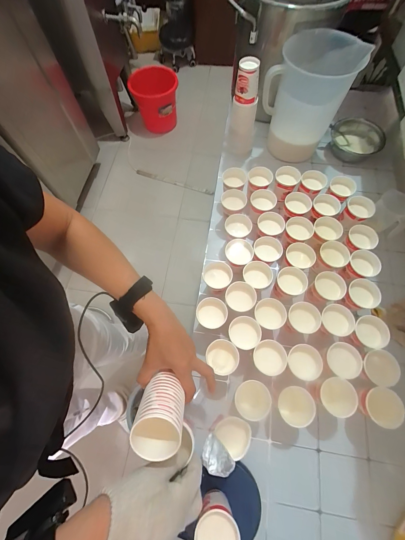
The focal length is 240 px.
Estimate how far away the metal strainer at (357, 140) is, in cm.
76.4
